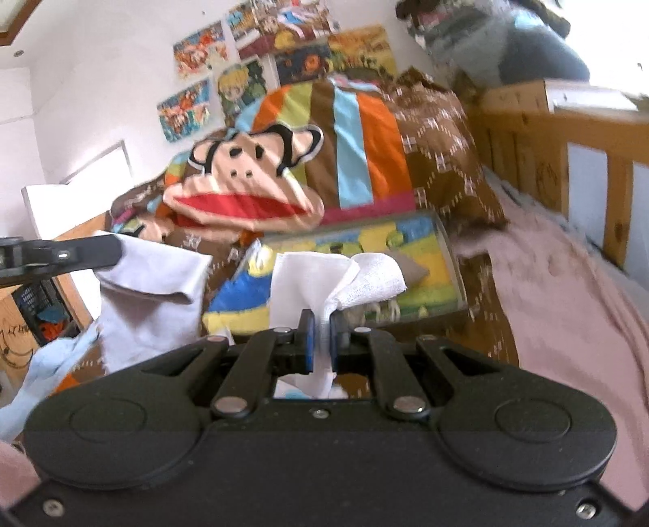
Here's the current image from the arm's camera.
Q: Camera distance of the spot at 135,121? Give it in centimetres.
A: 157.7
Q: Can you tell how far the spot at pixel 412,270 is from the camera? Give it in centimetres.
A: 44.8
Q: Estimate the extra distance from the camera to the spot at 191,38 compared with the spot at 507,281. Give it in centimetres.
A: 92.6
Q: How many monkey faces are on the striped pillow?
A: One
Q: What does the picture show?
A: A black gripper holds a white cloth over a bed with a striped monkey-face pillow, a wooden rail and colorful pictures on the wall behind.
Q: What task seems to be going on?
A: Handling white cloth on a bed
